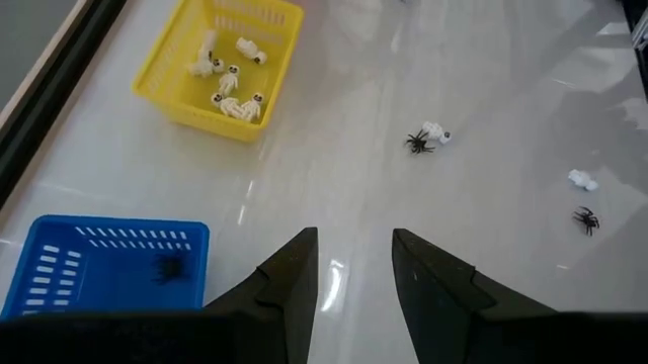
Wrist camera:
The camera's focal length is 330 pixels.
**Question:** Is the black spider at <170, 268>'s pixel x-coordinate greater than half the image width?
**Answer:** no

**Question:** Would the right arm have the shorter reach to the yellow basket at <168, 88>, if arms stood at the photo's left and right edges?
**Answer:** no

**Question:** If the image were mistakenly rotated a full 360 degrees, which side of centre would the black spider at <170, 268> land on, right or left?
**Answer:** left

